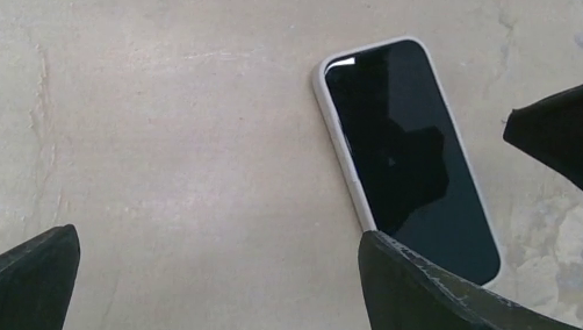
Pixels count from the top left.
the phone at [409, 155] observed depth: 28.6 cm
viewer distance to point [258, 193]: 26.0 cm
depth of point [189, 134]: 25.1 cm
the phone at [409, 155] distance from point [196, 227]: 12.5 cm
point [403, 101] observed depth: 28.8 cm
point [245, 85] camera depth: 26.6 cm
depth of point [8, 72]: 22.1 cm
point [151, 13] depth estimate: 25.2 cm
